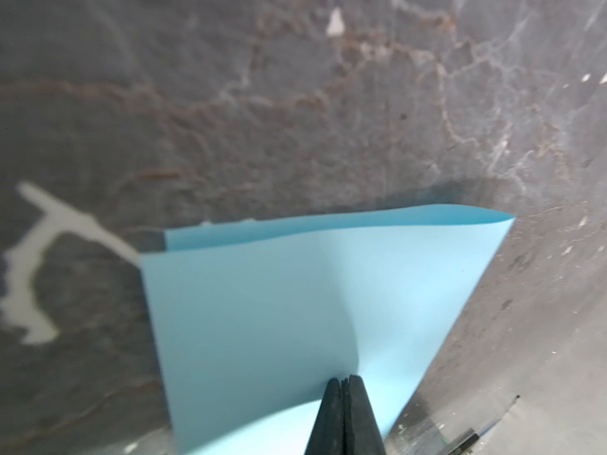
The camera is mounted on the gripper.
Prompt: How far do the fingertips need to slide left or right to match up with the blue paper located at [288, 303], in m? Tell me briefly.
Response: It's 0.013 m to the left.

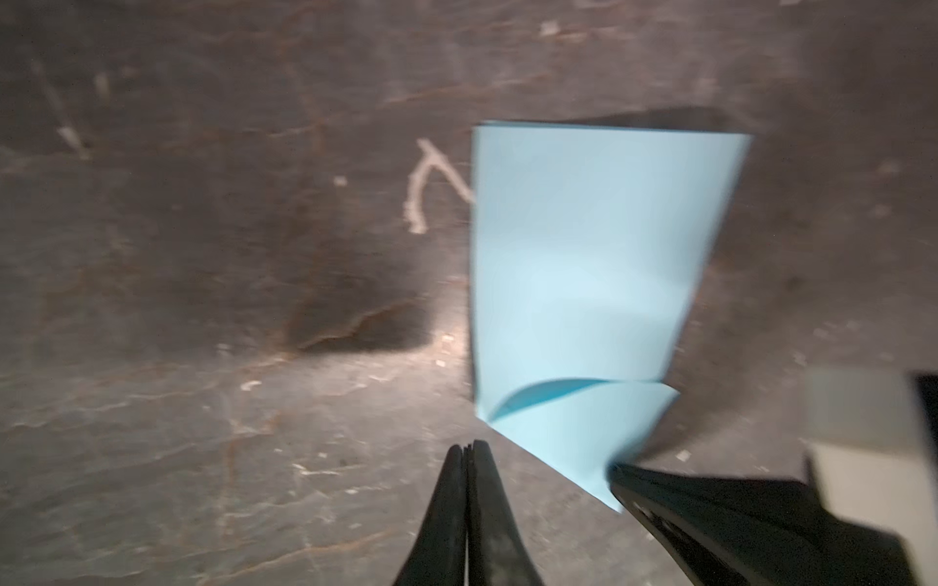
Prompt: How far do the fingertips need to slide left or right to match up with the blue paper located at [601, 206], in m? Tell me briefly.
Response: It's 0.049 m to the right.

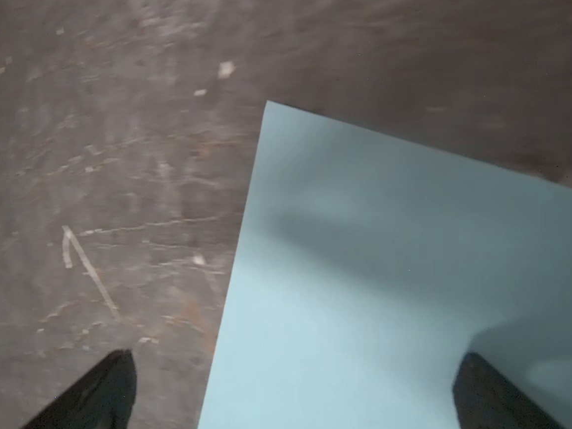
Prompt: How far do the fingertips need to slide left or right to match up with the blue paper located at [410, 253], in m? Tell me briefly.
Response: It's 0.036 m to the right.

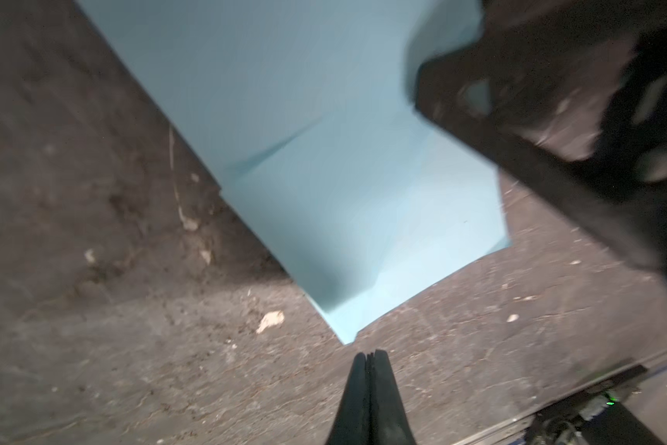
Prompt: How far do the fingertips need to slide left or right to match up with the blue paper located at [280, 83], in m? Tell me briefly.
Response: It's 0.026 m to the left.

